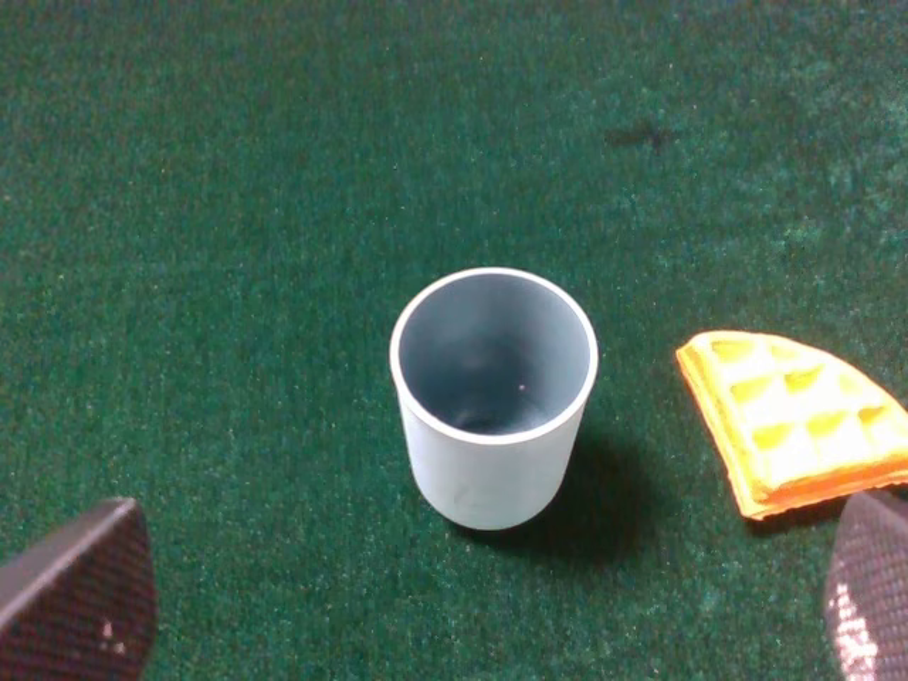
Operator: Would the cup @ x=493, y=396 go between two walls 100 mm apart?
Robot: Yes
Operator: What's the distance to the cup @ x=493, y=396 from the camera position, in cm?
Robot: Approximately 38.0 cm.
